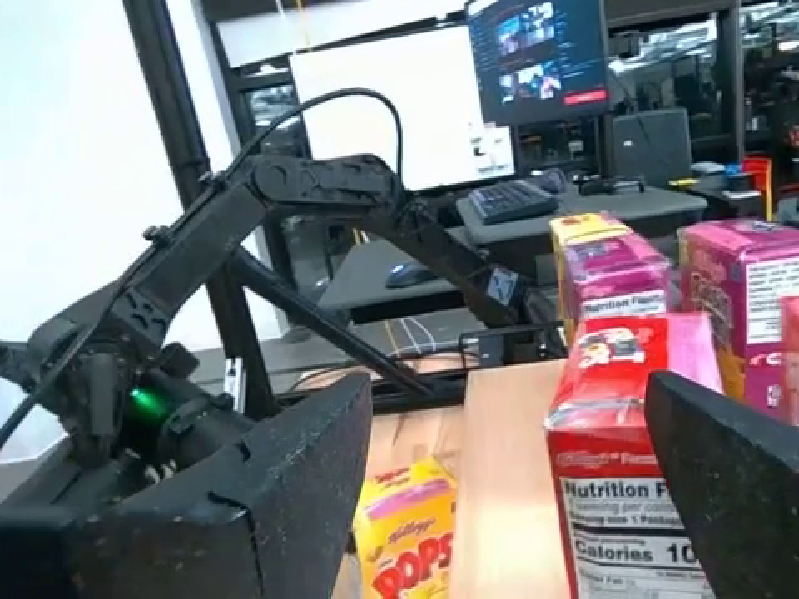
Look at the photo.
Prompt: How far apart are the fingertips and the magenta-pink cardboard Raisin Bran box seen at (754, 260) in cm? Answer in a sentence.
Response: The distance from the fingertips to the magenta-pink cardboard Raisin Bran box seen at (754, 260) is 17.8 centimeters.

